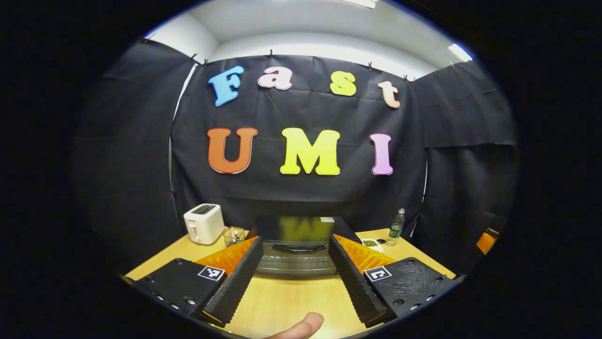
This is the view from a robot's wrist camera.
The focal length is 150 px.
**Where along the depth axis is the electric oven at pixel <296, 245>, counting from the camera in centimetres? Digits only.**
34.5

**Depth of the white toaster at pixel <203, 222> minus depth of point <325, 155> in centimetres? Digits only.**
-35.8

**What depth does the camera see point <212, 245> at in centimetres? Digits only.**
52.0

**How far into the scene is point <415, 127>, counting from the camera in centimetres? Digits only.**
83.2

